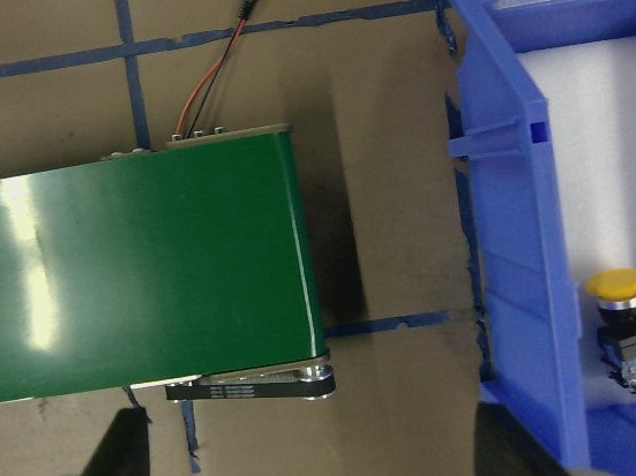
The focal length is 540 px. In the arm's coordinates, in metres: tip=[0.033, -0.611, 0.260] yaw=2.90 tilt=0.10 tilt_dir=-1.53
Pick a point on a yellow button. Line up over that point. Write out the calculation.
Yellow button: at (614, 285)
Where the gripper would land: (297, 308)
Error right in the image: about 0.220 m
Error up in the image: about 0.008 m
Image right, in the arm's axes = (cos(yaw), sin(yaw)) = (cos(2.90), sin(2.90)) = (-0.971, 0.239)
Image up, in the arm's axes = (-sin(yaw), cos(yaw)) = (-0.239, -0.971)
Move = error right * image right + error up * image up = 0.220 * (-0.971, 0.239) + 0.008 * (-0.239, -0.971) = (-0.216, 0.045) m
New position = tip + move = (0.033, -0.611) + (-0.216, 0.045) = (-0.183, -0.566) m
Length of the move = sqrt((-0.216)^2 + 0.045^2) = 0.221 m
Lined up before the move (within 0.02 m)? 0.221 >= 0.02, so no
